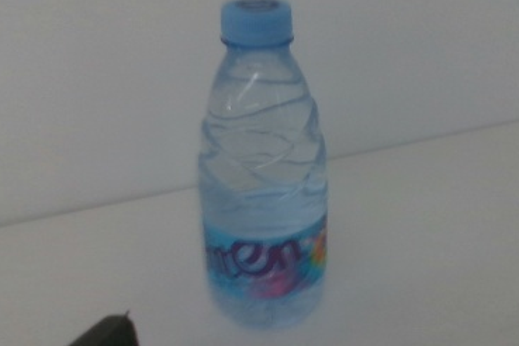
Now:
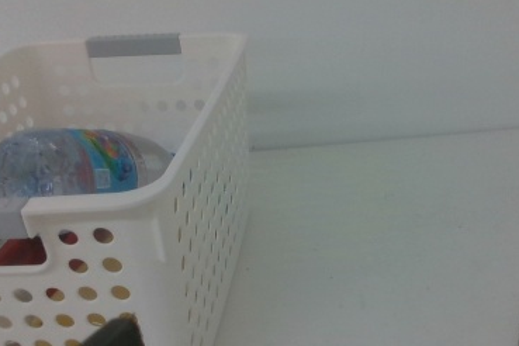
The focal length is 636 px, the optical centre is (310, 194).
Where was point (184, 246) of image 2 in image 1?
out of view
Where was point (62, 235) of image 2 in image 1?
out of view
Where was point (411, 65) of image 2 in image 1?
[51, 108]
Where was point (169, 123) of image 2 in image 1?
out of view
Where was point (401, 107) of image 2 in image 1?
[49, 169]
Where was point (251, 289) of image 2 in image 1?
out of view
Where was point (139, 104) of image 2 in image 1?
out of view
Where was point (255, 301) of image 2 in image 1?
out of view
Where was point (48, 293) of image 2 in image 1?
out of view
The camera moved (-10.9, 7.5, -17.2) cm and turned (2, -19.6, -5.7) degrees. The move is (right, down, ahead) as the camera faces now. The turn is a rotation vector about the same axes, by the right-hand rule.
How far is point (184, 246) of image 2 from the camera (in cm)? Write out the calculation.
Same point in image 1: out of view, so can't triangulate
Estimated depth ≈ 29.5 cm
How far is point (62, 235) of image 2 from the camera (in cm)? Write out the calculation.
Same point in image 1: out of view, so can't triangulate
Estimated depth ≈ 26.3 cm
